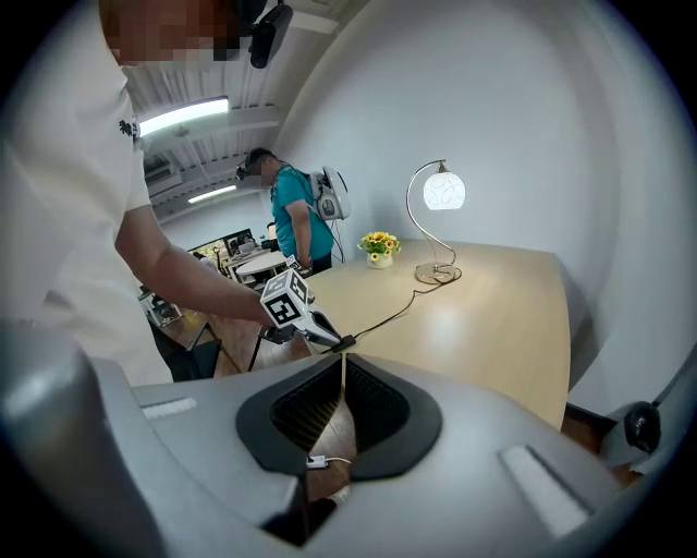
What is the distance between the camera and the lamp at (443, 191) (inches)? 15.6 inches
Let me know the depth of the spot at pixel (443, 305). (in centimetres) 40.5 centimetres
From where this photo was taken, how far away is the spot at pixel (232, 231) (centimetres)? 409.8 centimetres
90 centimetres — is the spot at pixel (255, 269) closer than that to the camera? no
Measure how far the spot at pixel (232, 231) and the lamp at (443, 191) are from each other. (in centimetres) 528.6 centimetres
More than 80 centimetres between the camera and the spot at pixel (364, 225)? yes
